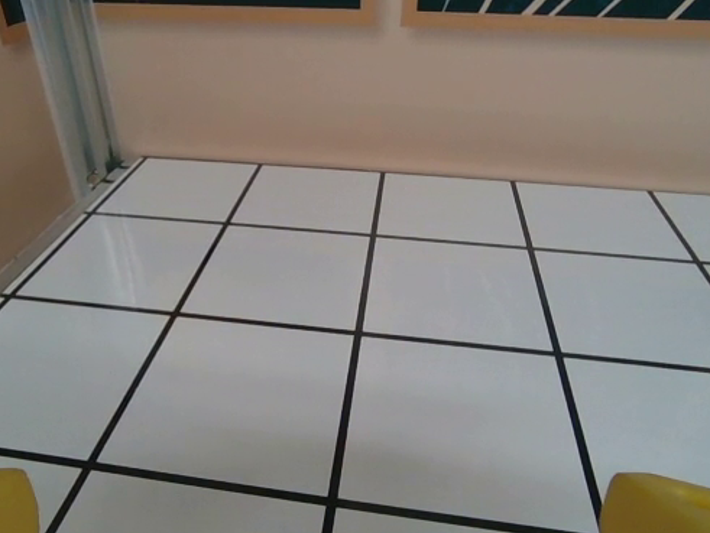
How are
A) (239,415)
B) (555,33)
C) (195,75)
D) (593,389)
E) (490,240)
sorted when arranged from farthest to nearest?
1. (195,75)
2. (555,33)
3. (490,240)
4. (593,389)
5. (239,415)

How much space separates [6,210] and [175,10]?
0.666 feet

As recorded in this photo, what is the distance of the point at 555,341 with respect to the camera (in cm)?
29.9

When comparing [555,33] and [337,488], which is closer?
[337,488]

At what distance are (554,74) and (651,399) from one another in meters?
0.272

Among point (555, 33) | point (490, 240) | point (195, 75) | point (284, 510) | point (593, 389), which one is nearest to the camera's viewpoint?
point (284, 510)

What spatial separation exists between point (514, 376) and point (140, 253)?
23.2 centimetres

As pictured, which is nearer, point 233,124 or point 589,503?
point 589,503

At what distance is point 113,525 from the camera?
0.199 metres

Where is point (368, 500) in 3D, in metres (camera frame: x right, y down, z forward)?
(0.005, 0.089, 0.215)

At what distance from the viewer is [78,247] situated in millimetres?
355

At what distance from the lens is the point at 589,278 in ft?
1.143

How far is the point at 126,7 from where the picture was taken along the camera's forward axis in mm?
452

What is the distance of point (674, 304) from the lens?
1.081 feet

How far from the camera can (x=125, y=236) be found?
1.211ft

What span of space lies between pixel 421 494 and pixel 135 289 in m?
0.198

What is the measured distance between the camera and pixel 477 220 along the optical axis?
0.401 m

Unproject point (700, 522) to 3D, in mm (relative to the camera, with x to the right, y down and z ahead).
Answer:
(45, 33, 76)

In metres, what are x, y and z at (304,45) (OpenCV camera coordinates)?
(-0.040, -0.174, 0.455)

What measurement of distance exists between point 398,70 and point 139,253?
0.808ft

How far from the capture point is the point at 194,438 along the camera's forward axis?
0.234 m

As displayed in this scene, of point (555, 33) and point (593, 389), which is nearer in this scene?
point (593, 389)

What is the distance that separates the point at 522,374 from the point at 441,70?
0.269 metres
